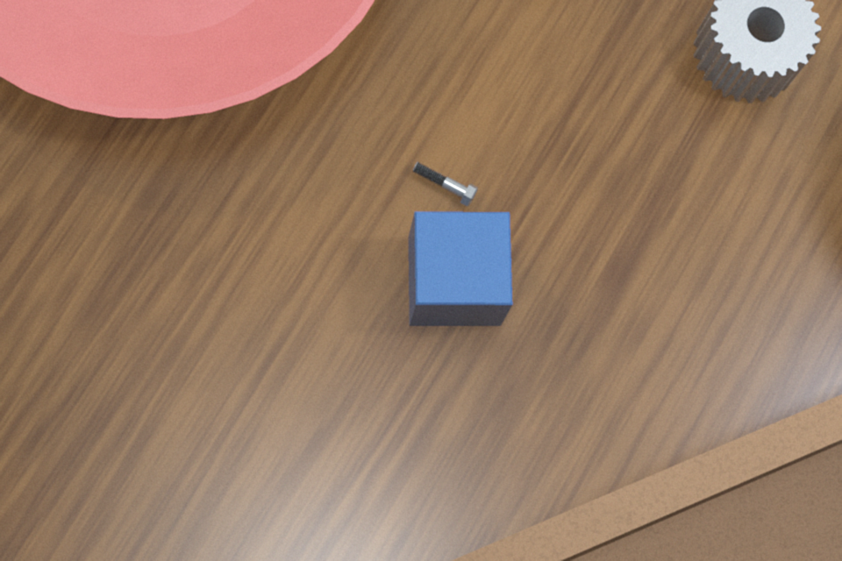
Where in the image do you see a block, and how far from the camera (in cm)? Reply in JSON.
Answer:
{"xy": [460, 268], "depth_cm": 46.7}

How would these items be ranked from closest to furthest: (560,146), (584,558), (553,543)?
(553,543)
(584,558)
(560,146)

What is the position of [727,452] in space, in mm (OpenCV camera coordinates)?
(79, 44, 411)

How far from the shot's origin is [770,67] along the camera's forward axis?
1.629 feet

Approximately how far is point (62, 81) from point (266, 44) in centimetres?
6.3

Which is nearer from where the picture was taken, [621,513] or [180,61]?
[621,513]

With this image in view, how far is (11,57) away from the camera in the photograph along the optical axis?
48.1 centimetres

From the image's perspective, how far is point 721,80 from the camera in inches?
20.05

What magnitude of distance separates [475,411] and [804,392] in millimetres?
103

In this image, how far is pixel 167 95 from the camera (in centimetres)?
48.3

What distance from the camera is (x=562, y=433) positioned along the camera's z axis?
48.5 cm

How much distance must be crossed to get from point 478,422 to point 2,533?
0.472 ft

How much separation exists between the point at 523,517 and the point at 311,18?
16.6cm

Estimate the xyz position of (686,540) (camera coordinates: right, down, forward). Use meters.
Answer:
(0.079, 0.078, 0.477)

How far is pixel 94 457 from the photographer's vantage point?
0.47 m

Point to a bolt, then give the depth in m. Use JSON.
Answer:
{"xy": [447, 183], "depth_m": 0.498}

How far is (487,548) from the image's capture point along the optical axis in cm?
40.0

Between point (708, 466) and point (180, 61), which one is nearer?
point (708, 466)

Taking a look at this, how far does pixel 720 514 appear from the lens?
18.88 inches
